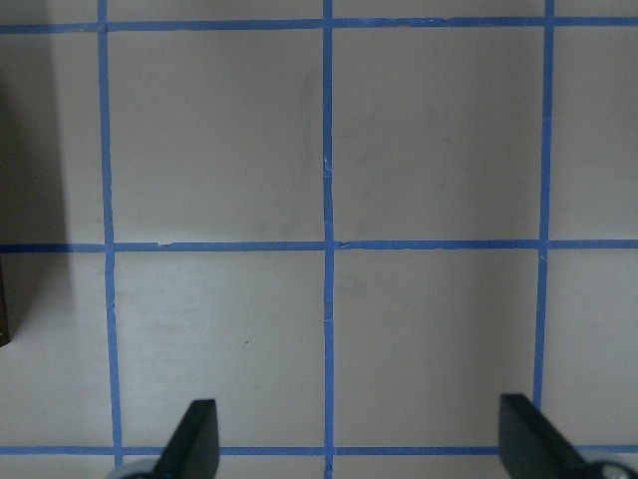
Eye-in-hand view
Prompt: What is the depth value of the spot at (x=186, y=399)? Round it. Say it as you would aloud.
Response: fifty-three centimetres

Prompt: What is the depth value of the spot at (x=69, y=177)? Round it. Say it as you would aloud.
Response: fifty-one centimetres

Prompt: What is the depth value of the spot at (x=246, y=277)? Round it. Say it as you would aloud.
Response: fifty-two centimetres

Prompt: What is the depth value of the spot at (x=42, y=383)? Round it. Say it as you would aloud.
Response: fifty-three centimetres

Prompt: What is the depth value of the spot at (x=363, y=77)? Round it. Say it as you would aloud.
Response: fifty centimetres

Prompt: What is the depth value of the spot at (x=181, y=464)? Round it. Say it as you would aloud.
Response: eleven centimetres

Prompt: Is the spot at (x=537, y=424) less than 10 centimetres from the camera? (yes/no)
Response: no

Prompt: Roughly how far is the spot at (x=363, y=77) from the spot at (x=537, y=424) in the actual scene? Round it. Say it as you would aloud.
Response: forty-four centimetres

